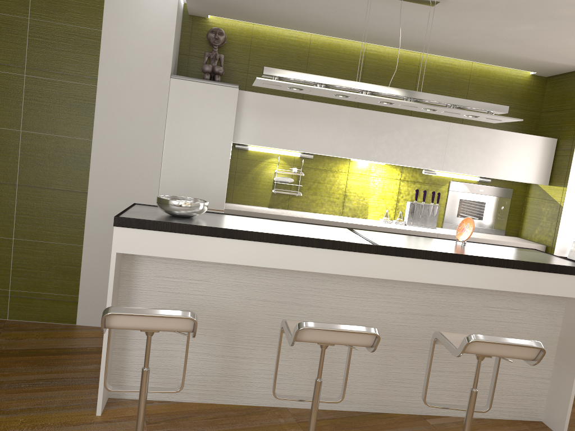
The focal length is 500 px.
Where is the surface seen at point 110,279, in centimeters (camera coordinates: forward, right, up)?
(270, -96, -35)

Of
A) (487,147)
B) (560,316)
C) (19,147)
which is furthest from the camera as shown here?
(487,147)

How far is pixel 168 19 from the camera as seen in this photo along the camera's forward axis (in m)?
3.83

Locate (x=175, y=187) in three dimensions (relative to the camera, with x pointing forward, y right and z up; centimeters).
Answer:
(401, -90, 23)

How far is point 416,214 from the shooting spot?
4661 millimetres

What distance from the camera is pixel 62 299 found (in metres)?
3.99

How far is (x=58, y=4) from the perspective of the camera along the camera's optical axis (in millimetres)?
3702

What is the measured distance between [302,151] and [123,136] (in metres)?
1.46

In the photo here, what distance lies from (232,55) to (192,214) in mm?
2015

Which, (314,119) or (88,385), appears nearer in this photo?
(88,385)

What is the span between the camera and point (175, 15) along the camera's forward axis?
3830 mm

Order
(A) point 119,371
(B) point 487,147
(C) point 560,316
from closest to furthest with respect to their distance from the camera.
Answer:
(A) point 119,371
(C) point 560,316
(B) point 487,147

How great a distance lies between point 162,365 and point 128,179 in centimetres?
159

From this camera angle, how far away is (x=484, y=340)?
2.35 meters

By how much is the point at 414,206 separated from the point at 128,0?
2971 mm

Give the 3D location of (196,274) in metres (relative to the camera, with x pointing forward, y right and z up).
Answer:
(2.97, -0.54, -0.35)

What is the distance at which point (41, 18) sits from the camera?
146 inches

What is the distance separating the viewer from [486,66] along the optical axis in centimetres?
472

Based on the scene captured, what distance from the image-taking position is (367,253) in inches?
114

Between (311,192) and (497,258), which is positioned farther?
(311,192)

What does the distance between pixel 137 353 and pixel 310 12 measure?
2.70m

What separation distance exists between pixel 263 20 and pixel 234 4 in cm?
39
